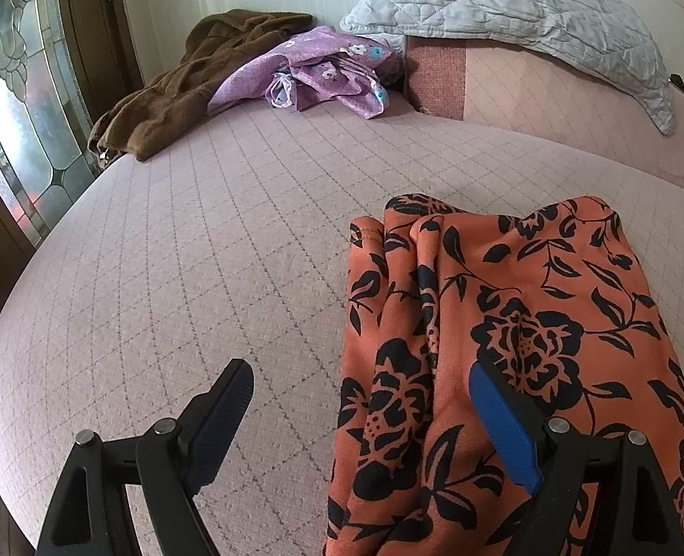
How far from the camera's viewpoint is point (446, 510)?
7.6 cm

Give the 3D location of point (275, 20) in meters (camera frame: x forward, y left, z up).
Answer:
(0.522, 0.165, 0.598)

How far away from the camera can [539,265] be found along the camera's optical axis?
17.6 cm

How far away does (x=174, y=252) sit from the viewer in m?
0.258

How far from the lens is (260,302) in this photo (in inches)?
8.47

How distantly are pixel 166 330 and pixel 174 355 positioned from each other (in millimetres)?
25

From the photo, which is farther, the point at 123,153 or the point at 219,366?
the point at 123,153

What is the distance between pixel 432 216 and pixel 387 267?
0.146 feet

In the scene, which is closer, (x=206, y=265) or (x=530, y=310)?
(x=530, y=310)

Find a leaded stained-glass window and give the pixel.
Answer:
(18, 99)

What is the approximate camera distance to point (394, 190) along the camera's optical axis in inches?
11.62

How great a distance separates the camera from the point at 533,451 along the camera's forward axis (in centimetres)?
5.8

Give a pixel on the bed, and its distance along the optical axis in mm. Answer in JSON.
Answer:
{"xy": [208, 234], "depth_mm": 269}

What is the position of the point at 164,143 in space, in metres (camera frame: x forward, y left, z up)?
(0.411, 0.294, 0.219)

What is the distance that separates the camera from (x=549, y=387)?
117 millimetres

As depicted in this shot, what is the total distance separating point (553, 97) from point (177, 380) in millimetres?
631

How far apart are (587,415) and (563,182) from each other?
0.328 meters

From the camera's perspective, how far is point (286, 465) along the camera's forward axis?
0.470 feet

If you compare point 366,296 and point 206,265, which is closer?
point 366,296
